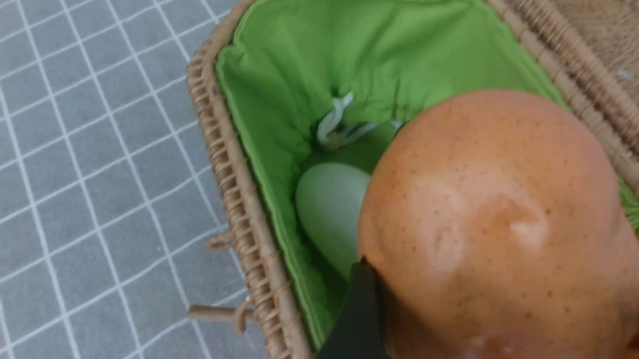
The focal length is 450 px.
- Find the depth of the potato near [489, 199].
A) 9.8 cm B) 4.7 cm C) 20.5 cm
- A)
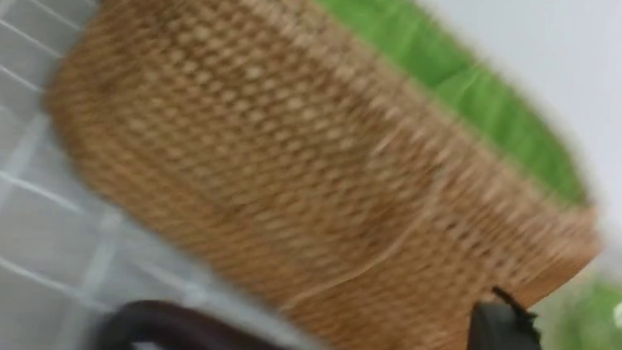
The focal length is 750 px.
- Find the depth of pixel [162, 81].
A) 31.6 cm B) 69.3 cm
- A)
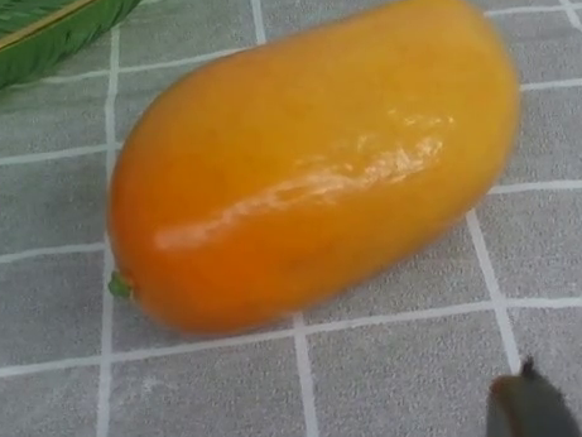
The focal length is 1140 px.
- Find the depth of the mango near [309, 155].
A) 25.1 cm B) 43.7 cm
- A)
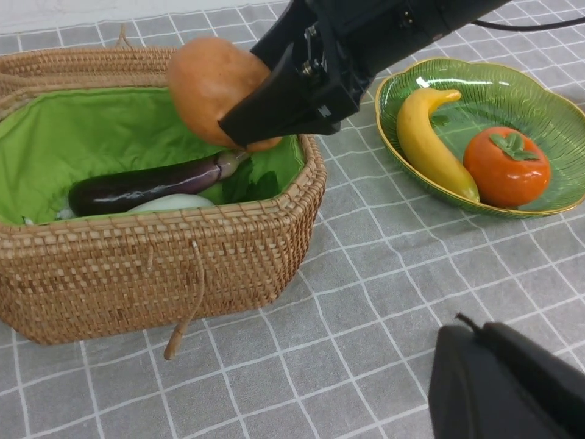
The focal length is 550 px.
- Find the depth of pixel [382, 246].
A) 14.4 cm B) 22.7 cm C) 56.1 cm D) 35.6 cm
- C)
